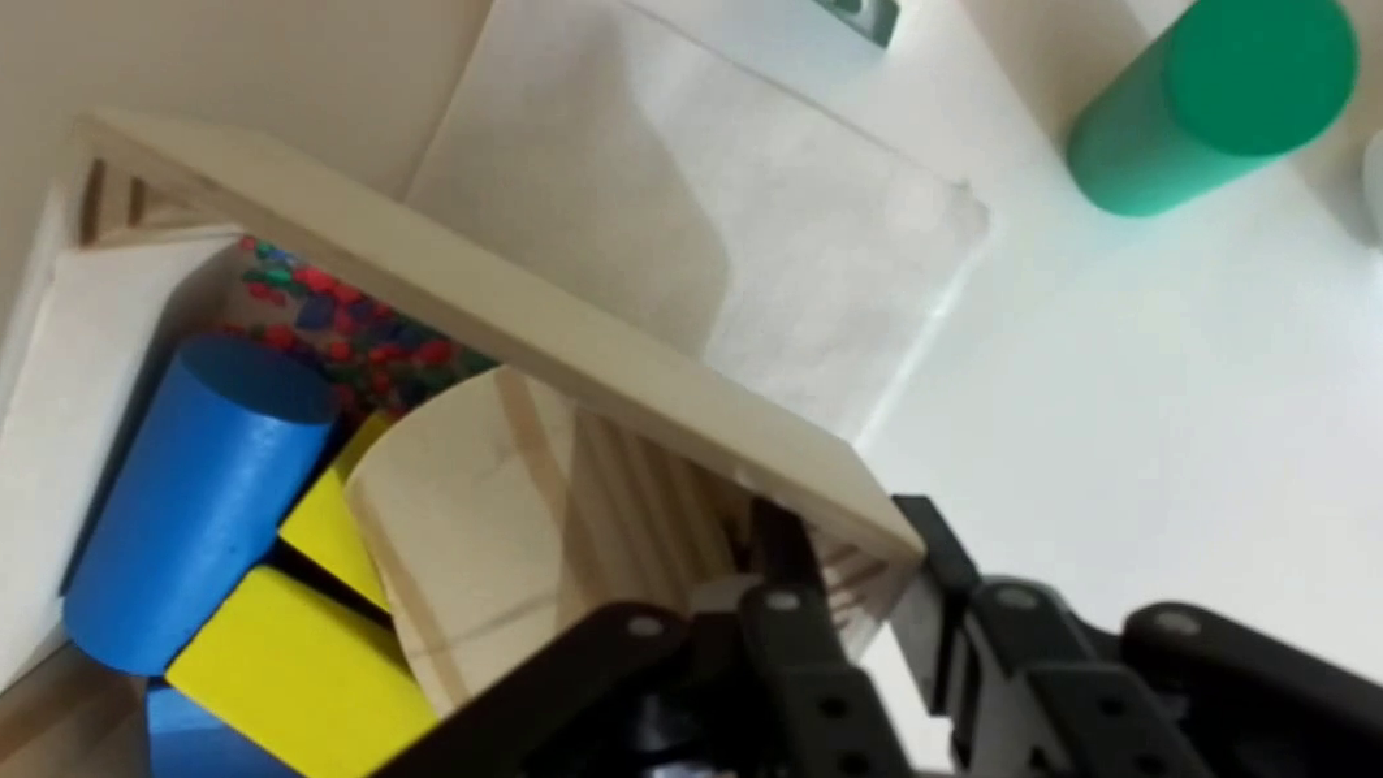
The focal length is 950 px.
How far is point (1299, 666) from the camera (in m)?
0.11
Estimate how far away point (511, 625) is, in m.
0.19
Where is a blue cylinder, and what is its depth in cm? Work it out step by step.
Location: (240, 418)
Endpoints: (116, 667), (273, 352)
Apparent size = sqrt((273 - 116)^2 + (667 - 352)^2) = 352 px
Actual size: about 6.9 cm
Distance from the camera = focal length * actual size / apparent size = 950 * 6.9 / 352 = 18.6 cm
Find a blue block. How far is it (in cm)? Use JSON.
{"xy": [217, 772], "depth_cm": 20.7}
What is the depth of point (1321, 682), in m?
0.11
